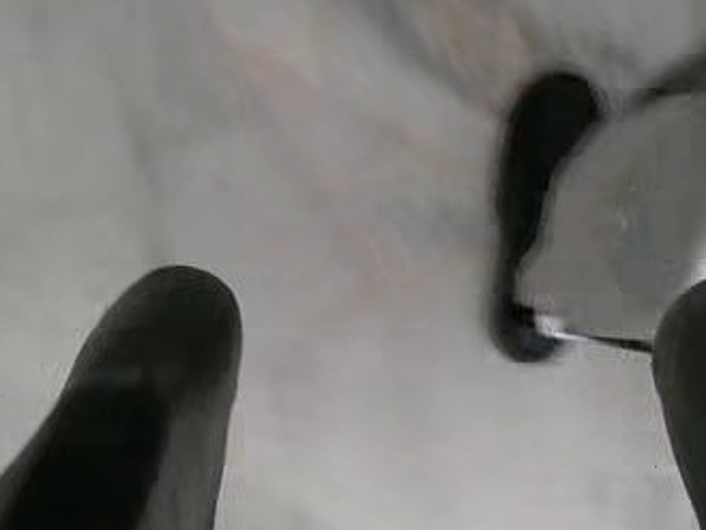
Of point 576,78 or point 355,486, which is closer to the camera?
point 576,78

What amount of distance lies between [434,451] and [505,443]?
0.167ft

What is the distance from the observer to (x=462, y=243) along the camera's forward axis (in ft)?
1.936

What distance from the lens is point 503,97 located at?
1.872 feet

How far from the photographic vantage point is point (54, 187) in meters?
0.598

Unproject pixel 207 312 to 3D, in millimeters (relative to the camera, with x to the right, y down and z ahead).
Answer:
(-16, 5, 97)

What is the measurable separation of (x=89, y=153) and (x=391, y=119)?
204 mm

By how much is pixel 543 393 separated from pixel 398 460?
115mm

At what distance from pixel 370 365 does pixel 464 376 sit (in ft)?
0.219

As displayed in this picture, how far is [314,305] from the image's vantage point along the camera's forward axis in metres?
0.605

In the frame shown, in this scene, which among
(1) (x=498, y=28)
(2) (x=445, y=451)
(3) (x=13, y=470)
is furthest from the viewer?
(2) (x=445, y=451)

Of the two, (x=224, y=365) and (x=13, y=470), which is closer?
(x=13, y=470)

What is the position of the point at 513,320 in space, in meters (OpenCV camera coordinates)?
(0.109, 0.039, 0.593)

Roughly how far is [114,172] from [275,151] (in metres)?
0.110

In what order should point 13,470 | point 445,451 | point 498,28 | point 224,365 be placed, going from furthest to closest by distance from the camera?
point 445,451 > point 498,28 > point 224,365 > point 13,470

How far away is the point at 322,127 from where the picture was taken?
58.1cm

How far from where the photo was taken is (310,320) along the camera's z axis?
23.88 inches

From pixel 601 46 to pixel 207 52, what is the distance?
25.6 cm

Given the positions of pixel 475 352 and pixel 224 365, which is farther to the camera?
pixel 475 352

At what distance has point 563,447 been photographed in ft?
2.014

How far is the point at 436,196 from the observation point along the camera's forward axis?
0.585 meters

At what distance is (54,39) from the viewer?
580 millimetres

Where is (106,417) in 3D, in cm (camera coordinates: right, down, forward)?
(-2.0, 1.2, 7.0)
